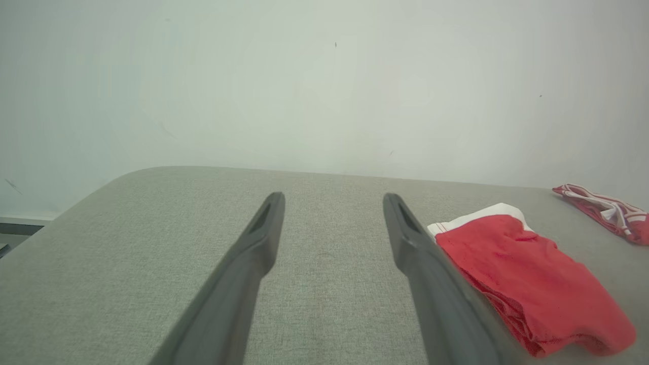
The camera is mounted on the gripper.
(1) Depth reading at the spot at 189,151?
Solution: 0.631 meters.
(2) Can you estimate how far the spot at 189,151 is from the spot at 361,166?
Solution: 0.459 meters.
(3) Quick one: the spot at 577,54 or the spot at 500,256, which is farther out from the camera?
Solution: The spot at 577,54.
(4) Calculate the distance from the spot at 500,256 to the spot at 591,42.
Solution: 0.776 meters.
